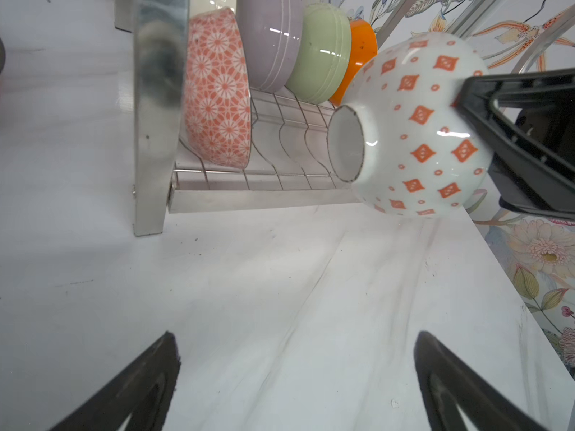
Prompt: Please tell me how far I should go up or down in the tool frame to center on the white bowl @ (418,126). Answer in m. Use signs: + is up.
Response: 0.066

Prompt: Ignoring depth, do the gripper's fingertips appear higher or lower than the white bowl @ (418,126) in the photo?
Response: lower

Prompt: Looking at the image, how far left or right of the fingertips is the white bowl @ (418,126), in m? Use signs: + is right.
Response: 0.067

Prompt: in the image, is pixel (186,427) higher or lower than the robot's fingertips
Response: lower

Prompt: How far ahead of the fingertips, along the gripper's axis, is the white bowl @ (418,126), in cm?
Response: 7.4

